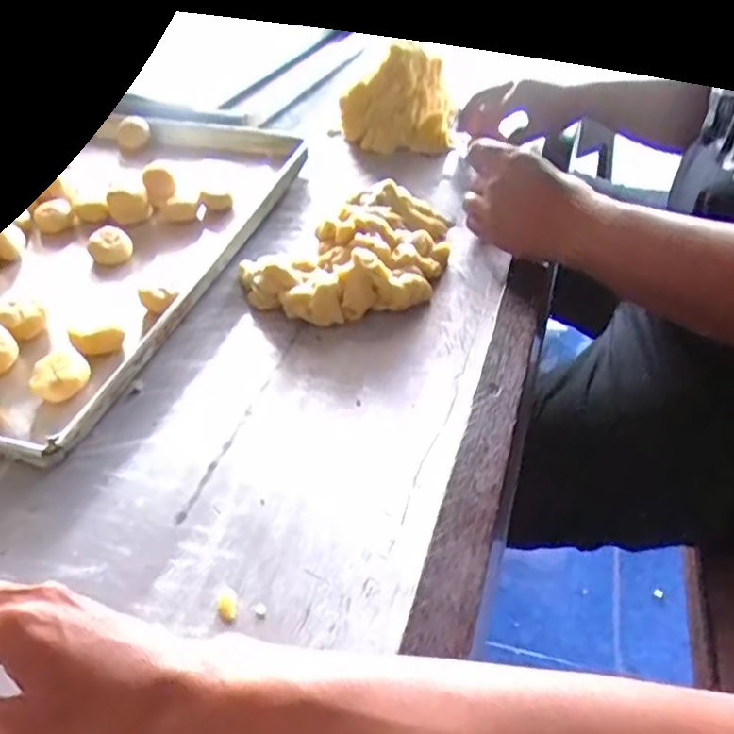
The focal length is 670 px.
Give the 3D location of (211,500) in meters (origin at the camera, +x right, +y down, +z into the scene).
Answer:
(-0.097, 0.084, 0.421)

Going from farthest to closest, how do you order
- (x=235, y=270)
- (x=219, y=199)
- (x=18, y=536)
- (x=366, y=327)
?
(x=219, y=199) → (x=235, y=270) → (x=366, y=327) → (x=18, y=536)

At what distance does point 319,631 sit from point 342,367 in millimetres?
210

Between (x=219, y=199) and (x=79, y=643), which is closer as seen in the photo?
(x=79, y=643)

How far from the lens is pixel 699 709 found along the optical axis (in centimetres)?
24.9

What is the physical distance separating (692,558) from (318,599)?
44.2cm

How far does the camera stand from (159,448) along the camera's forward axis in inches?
17.95

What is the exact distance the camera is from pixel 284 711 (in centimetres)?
27.8

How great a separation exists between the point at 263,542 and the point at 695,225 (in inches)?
14.89

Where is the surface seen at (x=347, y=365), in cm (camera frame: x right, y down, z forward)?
(-1.5, -0.1, 51.3)

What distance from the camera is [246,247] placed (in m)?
0.641

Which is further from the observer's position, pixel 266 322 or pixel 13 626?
pixel 266 322

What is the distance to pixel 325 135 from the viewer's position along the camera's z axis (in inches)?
33.34

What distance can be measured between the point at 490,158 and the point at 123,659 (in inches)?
18.86

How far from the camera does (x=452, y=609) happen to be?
0.350 metres

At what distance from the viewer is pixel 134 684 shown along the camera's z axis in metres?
0.285

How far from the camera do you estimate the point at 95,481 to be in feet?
1.418

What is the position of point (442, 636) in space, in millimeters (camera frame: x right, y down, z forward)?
(39, 137, 340)

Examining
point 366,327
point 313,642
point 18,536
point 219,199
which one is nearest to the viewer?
point 313,642

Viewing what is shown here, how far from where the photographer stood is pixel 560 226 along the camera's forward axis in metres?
0.605

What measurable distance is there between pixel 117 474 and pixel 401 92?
541mm

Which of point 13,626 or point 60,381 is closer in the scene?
point 13,626

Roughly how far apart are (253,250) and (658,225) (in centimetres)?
35.9
